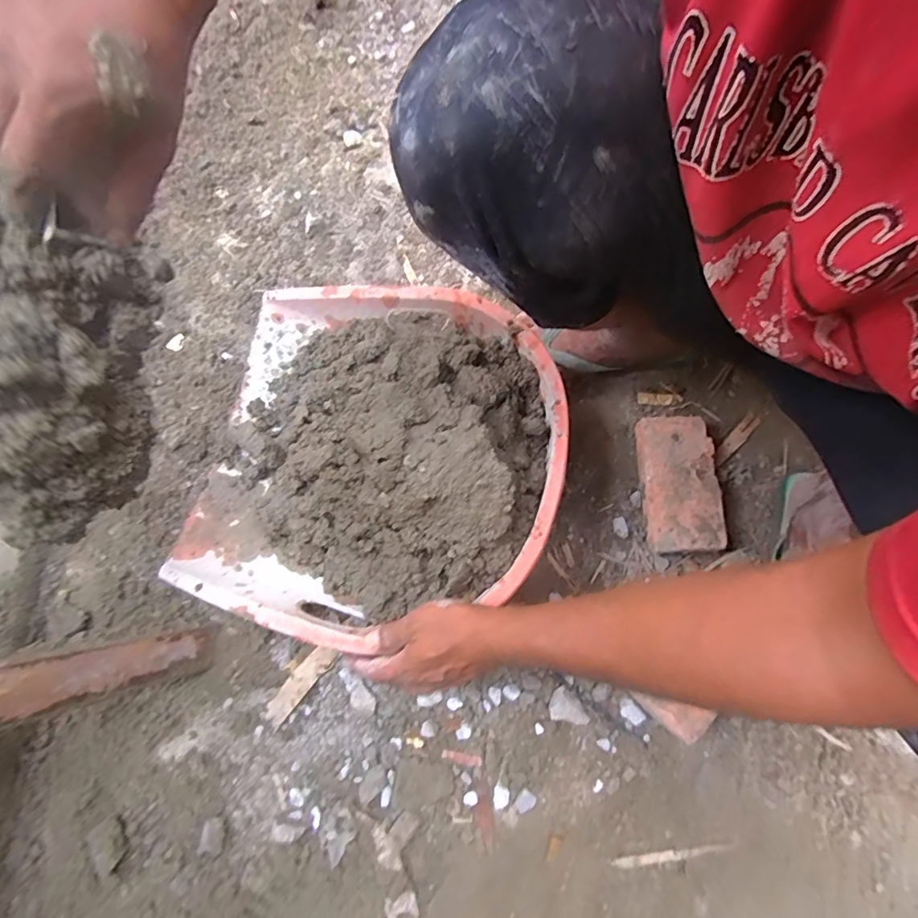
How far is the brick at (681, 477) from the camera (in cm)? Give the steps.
Opposite edges: (672, 416), (688, 553)
Physical size: about 16.8 cm
Size in pixels = sqrt((688 - 672)^2 + (553 - 416)^2) = 138 px
Focal length: about 490 px
Distance = focal length * physical size / size in pixels = 490 * 16.8 / 138 = 59.7 cm
